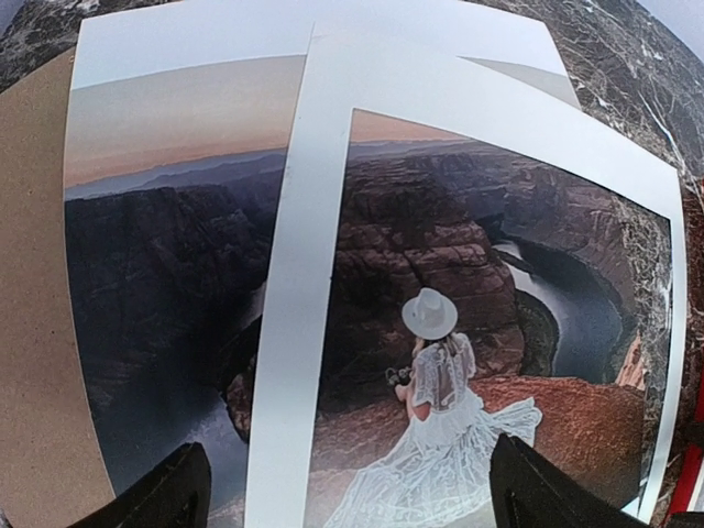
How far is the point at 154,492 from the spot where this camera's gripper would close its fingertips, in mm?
52

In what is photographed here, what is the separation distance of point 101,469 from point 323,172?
163 mm

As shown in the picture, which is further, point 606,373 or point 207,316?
point 606,373

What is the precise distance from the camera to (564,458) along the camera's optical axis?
163 mm

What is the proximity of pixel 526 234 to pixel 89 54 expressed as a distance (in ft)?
0.790

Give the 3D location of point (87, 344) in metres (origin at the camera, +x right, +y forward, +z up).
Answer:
(-0.105, 0.129, -0.033)

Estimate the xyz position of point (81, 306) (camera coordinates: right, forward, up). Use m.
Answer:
(-0.108, 0.131, -0.017)

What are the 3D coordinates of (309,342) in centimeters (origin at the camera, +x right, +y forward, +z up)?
(-1.3, 14.8, -3.1)

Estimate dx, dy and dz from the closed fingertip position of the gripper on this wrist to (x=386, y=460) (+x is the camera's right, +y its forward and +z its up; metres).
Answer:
(0.017, 0.055, -0.030)

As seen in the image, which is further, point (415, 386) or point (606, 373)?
point (606, 373)

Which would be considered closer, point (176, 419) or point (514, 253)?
point (176, 419)

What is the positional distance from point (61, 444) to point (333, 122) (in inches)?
7.48

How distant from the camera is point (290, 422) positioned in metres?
0.142

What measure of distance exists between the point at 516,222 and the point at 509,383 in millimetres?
78

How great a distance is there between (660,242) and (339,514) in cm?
27.0

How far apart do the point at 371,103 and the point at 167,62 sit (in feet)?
0.331

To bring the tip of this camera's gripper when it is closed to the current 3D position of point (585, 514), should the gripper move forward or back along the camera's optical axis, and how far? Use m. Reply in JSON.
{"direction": "back", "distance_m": 0.042}

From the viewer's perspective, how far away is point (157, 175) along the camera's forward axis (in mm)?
144

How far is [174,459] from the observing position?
78 millimetres

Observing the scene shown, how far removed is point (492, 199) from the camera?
0.562 feet

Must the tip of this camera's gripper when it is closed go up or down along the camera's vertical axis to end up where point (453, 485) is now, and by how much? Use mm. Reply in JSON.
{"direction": "down", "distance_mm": 49}

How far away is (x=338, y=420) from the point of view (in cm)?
14.6

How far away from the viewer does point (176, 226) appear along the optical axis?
0.143 m

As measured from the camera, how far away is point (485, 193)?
171 millimetres

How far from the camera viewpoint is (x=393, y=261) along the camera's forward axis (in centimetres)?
15.8
